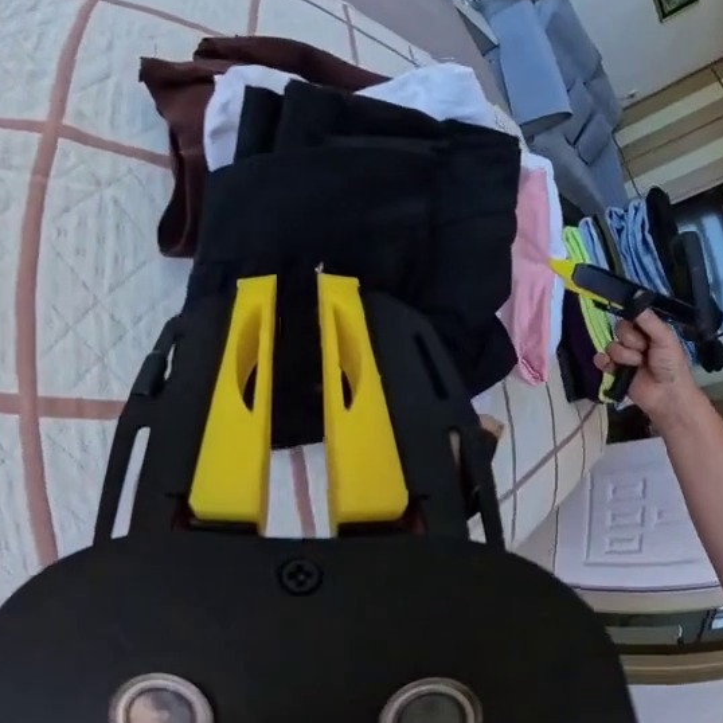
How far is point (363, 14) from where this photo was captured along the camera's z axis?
0.488 metres

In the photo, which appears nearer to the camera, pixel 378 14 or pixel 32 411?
pixel 32 411

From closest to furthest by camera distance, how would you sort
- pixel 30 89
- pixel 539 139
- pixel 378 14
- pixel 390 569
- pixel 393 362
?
pixel 390 569 < pixel 393 362 < pixel 30 89 < pixel 378 14 < pixel 539 139

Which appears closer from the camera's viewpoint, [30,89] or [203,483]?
[203,483]

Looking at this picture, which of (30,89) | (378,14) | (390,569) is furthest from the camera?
(378,14)

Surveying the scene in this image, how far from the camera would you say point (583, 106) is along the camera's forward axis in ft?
6.759

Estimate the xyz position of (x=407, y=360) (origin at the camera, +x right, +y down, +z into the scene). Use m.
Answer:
(0.012, 0.000, 0.096)

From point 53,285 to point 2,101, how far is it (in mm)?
149

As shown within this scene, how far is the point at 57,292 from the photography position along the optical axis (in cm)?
16.8

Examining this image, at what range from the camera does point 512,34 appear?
141.2 cm

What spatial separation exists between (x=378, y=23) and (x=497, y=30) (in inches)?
64.19

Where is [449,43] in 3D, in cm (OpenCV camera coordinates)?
(28.0, -80.8, 75.8)

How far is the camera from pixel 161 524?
0.059m

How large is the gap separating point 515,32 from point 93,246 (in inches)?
88.13

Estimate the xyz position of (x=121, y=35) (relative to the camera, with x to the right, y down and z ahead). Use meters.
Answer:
(-0.197, -0.276, 0.194)

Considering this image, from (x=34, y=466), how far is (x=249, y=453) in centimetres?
17.4

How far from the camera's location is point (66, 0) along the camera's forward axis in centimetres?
15.3

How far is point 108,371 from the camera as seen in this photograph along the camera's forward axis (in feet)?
0.615

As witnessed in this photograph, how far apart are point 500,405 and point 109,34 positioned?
0.605 metres

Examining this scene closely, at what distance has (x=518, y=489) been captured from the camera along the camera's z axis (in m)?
0.518

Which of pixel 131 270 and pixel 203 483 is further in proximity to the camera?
pixel 131 270

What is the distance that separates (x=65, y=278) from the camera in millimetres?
172

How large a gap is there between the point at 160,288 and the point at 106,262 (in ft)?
0.128
